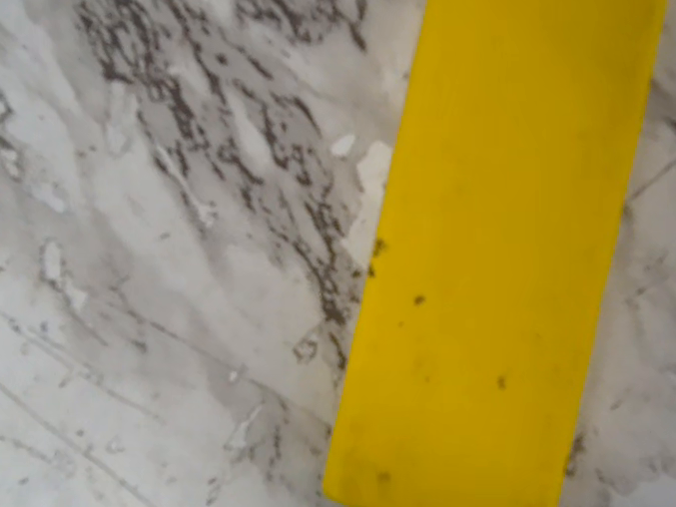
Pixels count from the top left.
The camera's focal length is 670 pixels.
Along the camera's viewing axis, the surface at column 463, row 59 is 8.6cm out.
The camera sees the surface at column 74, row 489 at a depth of 10.0cm.
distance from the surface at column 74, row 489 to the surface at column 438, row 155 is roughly 7.0cm
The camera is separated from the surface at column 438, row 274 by 8.4cm.
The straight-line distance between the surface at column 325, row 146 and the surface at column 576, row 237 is 3.9cm.
